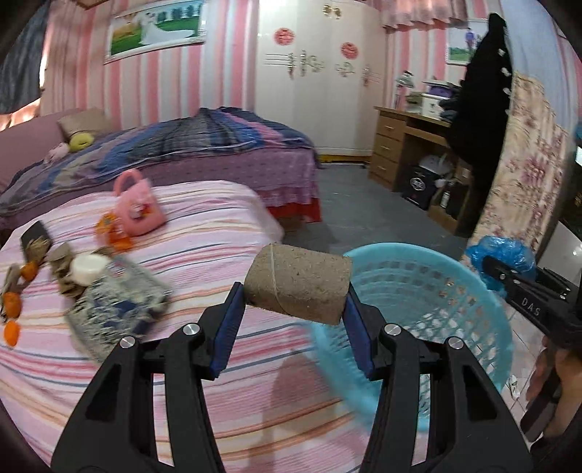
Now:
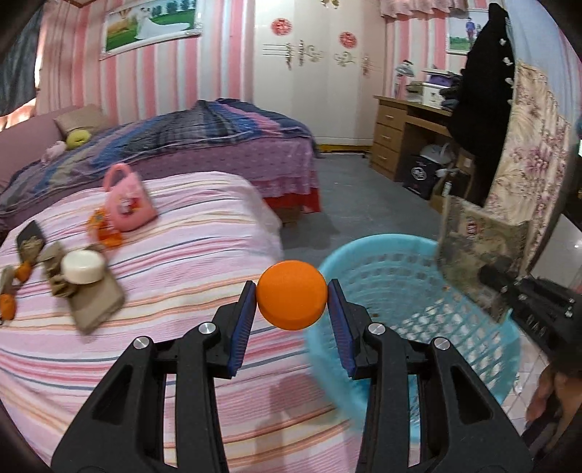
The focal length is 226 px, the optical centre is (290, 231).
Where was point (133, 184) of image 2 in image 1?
[144, 190]
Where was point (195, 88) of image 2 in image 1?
[197, 96]
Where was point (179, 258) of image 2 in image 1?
[190, 263]
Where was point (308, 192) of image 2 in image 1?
[309, 202]
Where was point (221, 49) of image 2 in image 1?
[224, 57]
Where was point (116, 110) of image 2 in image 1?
[119, 114]
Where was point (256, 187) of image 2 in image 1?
[260, 196]
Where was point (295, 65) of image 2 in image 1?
[297, 75]
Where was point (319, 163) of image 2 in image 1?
[319, 173]
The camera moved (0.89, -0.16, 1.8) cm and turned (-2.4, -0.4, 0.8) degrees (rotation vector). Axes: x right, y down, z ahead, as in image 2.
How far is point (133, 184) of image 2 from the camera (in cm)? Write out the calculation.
Same point in image 1: (144, 190)
Lens distortion: too large to triangulate
Depth: about 24.9 cm
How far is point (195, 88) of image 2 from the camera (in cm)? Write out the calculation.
Same point in image 1: (197, 96)
Lens distortion: too large to triangulate
Depth: about 208.6 cm
